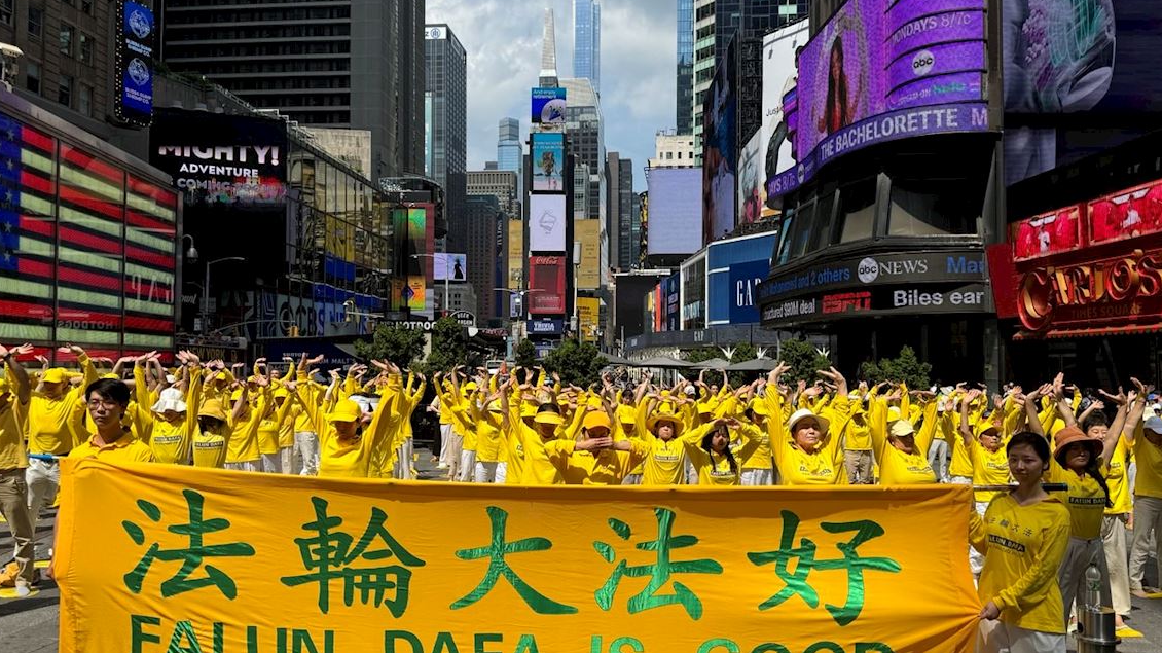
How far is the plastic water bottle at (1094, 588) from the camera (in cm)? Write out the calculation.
Opposite edges: (1090, 566), (1093, 605)
True size ≈ 23.9 cm
Apparent size = √((1093 - 1090)² + (605 - 566)²) = 39 px
Focal length ≈ 1000 px
Depth = focal length · true size / apparent size = 1000 · 23.9 / 39 = 612.8 cm
